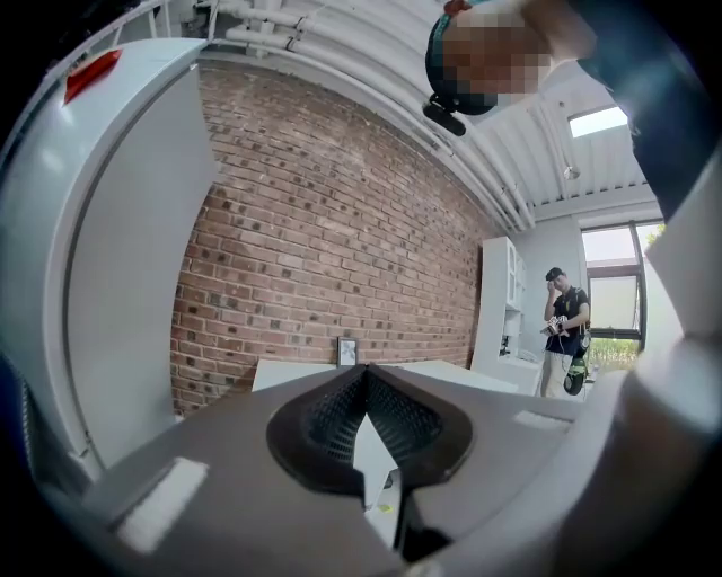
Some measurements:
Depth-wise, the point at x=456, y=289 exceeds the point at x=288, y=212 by 0.6 m.
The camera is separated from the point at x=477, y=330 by 1.4 m.
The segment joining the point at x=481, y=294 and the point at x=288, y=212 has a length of 1.9 m.
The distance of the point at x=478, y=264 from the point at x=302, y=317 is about 1.7 m.
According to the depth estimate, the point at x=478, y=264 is 1.6 m from the camera.
